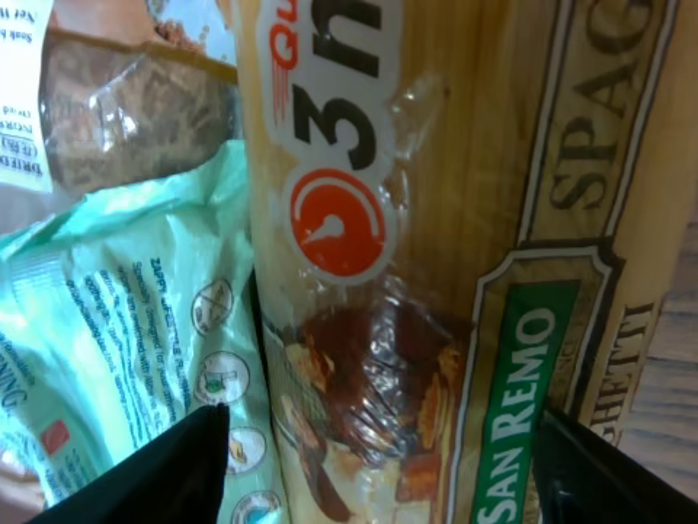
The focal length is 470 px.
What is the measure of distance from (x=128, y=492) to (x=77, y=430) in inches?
2.66

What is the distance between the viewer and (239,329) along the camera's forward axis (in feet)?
0.33

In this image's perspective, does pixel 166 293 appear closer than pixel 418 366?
No

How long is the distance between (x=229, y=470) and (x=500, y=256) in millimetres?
82

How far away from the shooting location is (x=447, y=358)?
2.93 inches

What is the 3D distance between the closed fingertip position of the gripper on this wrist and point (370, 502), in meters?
0.01

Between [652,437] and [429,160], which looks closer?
[429,160]

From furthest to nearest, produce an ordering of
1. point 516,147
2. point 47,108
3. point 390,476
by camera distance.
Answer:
point 47,108
point 390,476
point 516,147

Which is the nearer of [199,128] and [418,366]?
[418,366]

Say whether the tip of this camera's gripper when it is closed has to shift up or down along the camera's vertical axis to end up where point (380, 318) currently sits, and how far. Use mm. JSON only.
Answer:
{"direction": "up", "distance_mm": 26}

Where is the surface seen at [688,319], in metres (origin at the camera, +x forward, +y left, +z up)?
(0.101, -0.077, -0.013)

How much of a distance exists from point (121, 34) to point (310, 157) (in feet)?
0.22

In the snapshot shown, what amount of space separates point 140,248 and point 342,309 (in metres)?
0.04

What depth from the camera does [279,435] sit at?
105 mm

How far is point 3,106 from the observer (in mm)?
115

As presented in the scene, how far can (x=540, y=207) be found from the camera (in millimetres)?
63

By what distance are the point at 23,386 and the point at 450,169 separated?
107 millimetres

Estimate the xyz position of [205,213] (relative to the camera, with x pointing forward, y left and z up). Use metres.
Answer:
(0.096, 0.028, 0.010)

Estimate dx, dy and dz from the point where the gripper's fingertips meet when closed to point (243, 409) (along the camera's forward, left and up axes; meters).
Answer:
(0.011, 0.029, 0.002)

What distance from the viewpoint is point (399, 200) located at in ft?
0.21

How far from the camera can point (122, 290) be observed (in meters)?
0.10

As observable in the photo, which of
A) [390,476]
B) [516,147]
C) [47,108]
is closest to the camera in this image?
[516,147]

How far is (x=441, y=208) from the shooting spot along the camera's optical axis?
6.4 cm

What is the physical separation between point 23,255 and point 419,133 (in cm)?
8.4

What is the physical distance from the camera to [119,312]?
0.10 m

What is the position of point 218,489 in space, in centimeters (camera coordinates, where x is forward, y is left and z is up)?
(9.4, 2.5, -4.4)

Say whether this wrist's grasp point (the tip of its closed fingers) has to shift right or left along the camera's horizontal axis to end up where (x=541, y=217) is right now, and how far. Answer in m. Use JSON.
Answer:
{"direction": "right", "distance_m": 0.021}
